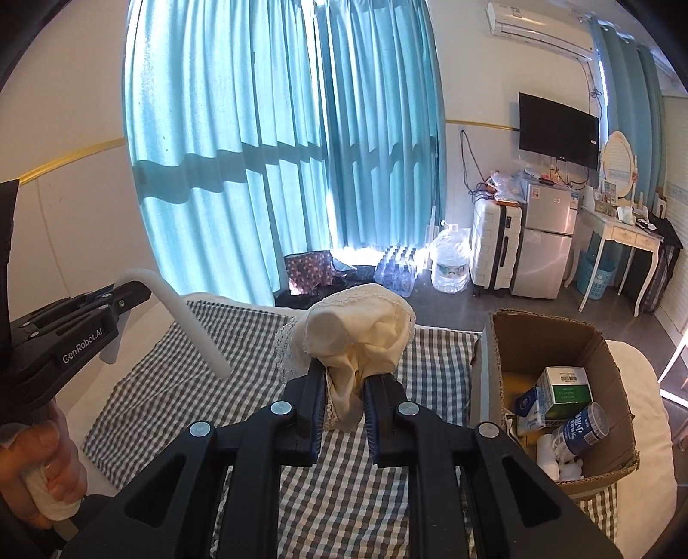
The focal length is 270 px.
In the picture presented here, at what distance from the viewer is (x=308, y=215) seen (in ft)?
6.126

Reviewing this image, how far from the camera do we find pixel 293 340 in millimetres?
110

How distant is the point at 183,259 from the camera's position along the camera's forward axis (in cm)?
92.0

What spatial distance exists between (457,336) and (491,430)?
0.504m

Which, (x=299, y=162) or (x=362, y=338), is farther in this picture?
(x=299, y=162)

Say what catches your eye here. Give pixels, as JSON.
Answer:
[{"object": "cardboard box", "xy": [503, 344]}]

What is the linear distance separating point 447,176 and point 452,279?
0.761 m

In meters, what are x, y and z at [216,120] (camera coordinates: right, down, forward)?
(-0.547, -0.729, 0.884)

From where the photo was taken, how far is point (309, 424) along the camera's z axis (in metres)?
0.071

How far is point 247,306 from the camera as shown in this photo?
0.682 m

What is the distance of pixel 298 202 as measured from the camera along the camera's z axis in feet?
5.715

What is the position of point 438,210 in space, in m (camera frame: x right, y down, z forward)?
(0.725, -0.599, 1.870)

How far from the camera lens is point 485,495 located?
0.043 m

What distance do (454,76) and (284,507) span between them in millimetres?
2232

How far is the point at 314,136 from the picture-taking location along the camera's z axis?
5.771 feet

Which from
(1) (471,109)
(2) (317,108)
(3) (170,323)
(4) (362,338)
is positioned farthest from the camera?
(2) (317,108)

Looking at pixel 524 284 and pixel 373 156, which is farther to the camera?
pixel 373 156

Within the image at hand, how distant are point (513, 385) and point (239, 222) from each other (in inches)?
47.82
